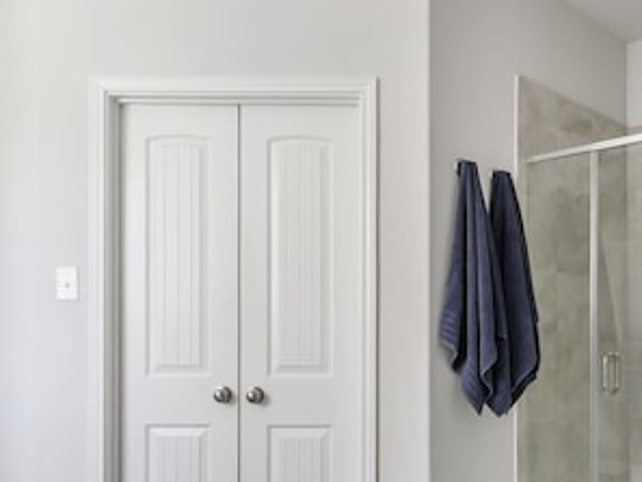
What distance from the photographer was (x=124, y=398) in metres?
2.34

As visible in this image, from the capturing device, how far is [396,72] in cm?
229

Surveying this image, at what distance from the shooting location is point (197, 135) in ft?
7.94

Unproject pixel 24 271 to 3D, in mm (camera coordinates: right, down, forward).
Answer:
(-1128, 131, 2547)

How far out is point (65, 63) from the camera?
2.41m

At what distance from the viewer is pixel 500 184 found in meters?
2.44

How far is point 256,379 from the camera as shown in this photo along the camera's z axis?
2.31 m

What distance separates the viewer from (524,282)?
2331 mm

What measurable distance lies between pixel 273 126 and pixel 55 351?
45.0 inches

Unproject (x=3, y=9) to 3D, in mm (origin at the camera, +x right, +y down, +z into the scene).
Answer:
(-1269, -919, 2816)

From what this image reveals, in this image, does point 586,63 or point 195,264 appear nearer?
point 195,264

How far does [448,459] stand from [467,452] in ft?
0.38

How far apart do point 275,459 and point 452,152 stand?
133 centimetres

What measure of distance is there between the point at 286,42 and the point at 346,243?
2.43 ft

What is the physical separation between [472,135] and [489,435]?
46.8 inches

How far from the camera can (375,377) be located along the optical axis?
85.8 inches

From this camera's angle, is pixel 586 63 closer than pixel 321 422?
No

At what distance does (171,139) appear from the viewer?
2.43m

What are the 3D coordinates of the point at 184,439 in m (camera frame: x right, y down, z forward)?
(-0.50, 0.74, 2.31)

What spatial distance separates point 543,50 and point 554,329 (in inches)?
49.3
